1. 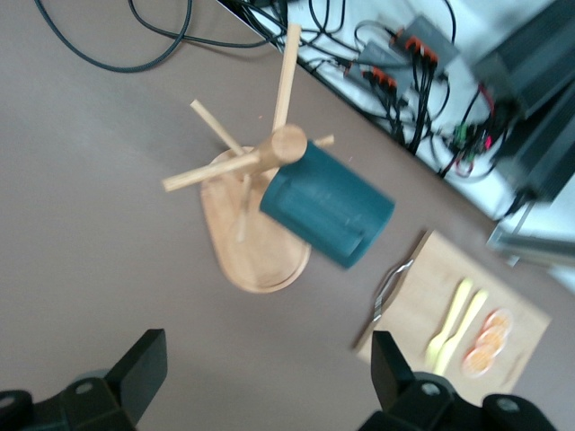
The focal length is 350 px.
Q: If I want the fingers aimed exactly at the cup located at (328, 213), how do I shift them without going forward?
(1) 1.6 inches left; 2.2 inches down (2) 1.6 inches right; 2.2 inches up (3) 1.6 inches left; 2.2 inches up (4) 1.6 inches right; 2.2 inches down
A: (2) 1.6 inches right; 2.2 inches up
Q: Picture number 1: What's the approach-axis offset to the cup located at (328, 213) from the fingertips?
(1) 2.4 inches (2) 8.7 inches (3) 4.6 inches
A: (3) 4.6 inches
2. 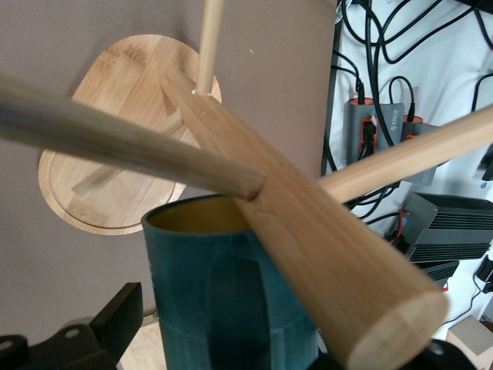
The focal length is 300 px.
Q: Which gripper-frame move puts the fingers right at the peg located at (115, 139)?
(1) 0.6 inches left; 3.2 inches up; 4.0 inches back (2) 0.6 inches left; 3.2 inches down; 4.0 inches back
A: (1) 0.6 inches left; 3.2 inches up; 4.0 inches back
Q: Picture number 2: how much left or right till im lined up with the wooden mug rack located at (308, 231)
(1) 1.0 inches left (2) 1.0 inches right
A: (2) 1.0 inches right
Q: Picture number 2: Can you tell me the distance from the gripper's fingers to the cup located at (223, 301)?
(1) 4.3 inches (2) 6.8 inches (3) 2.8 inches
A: (3) 2.8 inches
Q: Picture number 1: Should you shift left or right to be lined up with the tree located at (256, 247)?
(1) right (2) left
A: (2) left
